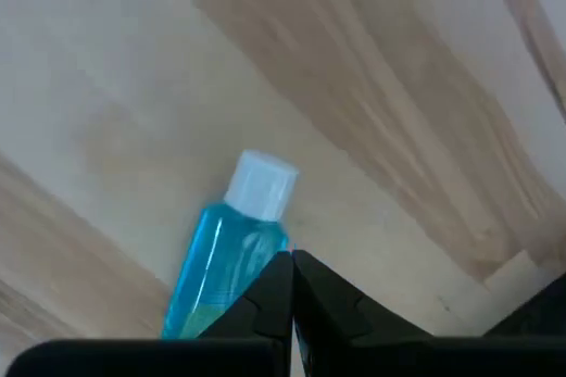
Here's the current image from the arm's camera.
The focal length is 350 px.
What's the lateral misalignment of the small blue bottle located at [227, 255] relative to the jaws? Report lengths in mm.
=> Roughly 24mm to the left for the small blue bottle located at [227, 255].
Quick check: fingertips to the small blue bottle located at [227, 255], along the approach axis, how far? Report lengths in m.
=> Close to 0.033m.
